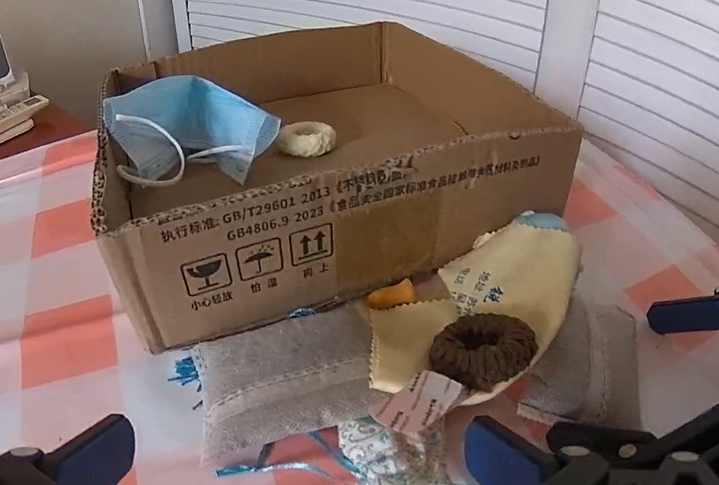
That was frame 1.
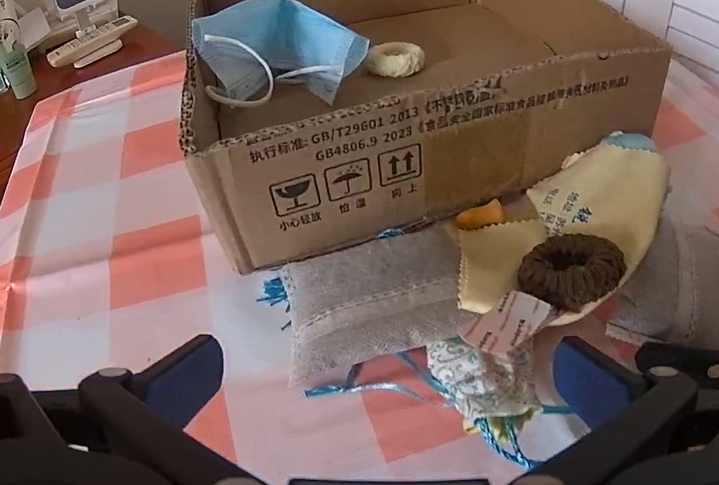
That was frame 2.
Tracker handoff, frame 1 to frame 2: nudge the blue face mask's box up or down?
up
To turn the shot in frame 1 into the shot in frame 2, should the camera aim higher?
no
